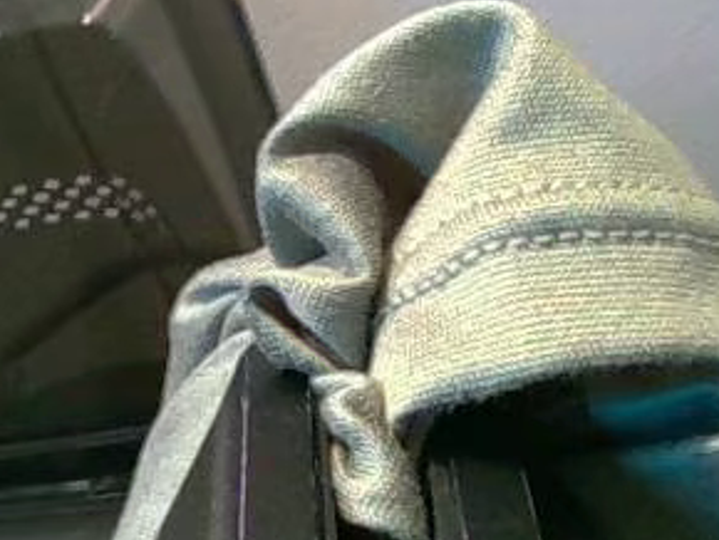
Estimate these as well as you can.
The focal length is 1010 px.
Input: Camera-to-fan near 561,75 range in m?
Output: Not in frame
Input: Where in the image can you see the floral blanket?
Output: No floral blanket in view
